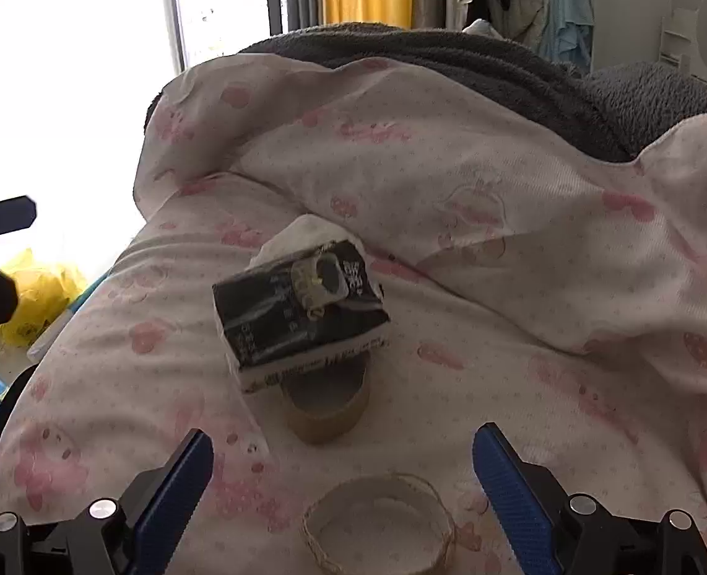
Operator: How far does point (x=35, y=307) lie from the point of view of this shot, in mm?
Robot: Roughly 768 millimetres from the viewpoint.
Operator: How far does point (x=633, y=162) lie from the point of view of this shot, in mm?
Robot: Roughly 226 millimetres from the viewpoint.
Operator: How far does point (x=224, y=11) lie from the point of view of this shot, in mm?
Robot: Roughly 2063 millimetres from the viewpoint.
